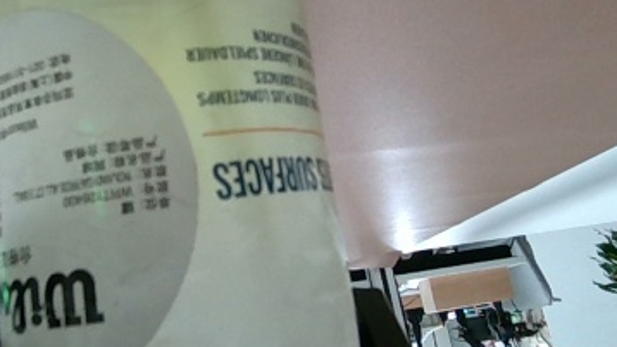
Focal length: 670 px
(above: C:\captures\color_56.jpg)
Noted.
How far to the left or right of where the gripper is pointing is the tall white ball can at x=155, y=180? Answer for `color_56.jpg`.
0.5 cm left
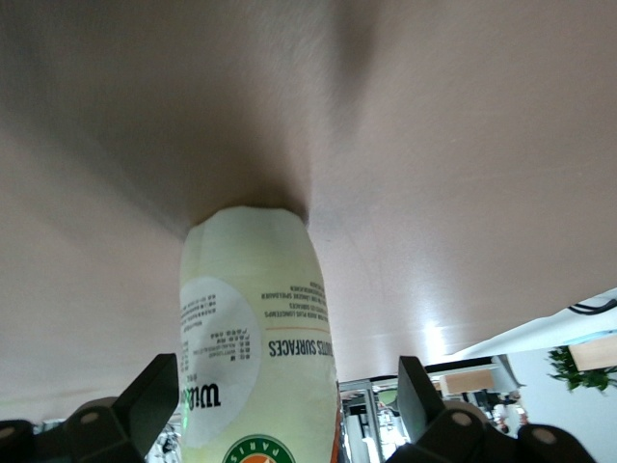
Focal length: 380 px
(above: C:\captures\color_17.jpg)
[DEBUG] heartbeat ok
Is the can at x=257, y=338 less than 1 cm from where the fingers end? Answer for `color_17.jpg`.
Nope
